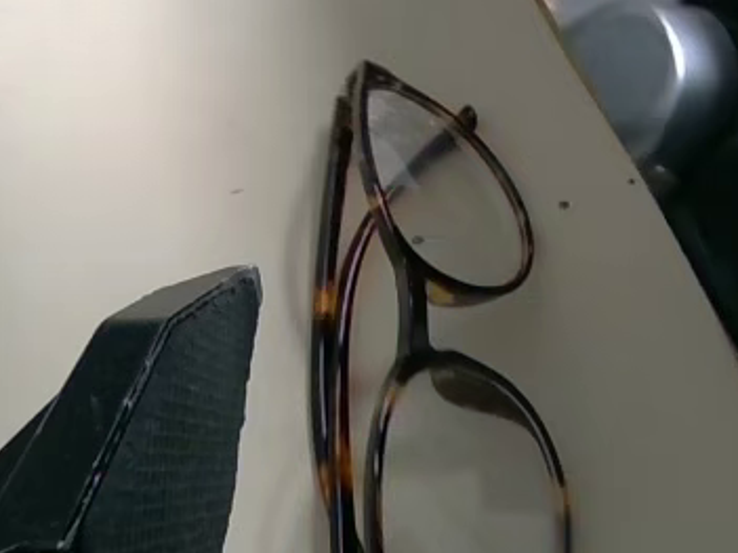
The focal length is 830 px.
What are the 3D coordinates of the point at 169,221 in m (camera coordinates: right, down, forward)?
(-0.041, -0.012, 0.175)

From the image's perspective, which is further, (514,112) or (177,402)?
(514,112)

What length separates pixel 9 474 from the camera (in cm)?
6.7

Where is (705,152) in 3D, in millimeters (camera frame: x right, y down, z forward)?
(152, -56, 362)

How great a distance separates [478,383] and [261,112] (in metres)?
0.079

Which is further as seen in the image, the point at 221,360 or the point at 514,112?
the point at 514,112

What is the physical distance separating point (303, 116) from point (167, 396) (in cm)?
12.4

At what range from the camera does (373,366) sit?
165 millimetres

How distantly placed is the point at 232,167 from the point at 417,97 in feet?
0.155

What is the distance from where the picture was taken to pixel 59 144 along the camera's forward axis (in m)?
0.180

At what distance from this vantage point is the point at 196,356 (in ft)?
0.279

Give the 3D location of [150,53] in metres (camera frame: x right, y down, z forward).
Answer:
(-0.051, -0.052, 0.194)

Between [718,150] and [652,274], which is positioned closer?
[652,274]

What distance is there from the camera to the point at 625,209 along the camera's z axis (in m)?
0.192

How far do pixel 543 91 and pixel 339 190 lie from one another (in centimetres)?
6.2

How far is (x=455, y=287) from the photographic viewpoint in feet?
0.566

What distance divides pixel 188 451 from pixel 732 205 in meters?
0.307

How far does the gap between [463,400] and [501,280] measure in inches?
1.14

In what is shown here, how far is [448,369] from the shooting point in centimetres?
16.7

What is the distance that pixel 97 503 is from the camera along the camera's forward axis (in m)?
0.064

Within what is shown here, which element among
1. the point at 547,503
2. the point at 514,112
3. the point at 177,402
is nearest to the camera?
the point at 177,402

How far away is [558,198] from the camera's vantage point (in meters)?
0.191

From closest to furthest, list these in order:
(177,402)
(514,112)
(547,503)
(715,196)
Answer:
(177,402) → (547,503) → (514,112) → (715,196)
